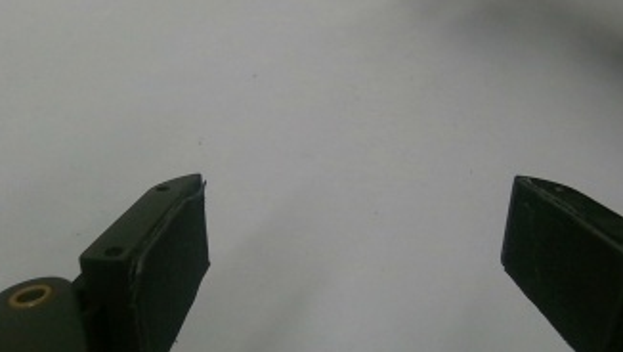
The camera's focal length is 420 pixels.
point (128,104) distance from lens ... 22 cm.
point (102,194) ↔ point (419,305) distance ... 15 cm.
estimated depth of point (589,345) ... 7 cm.
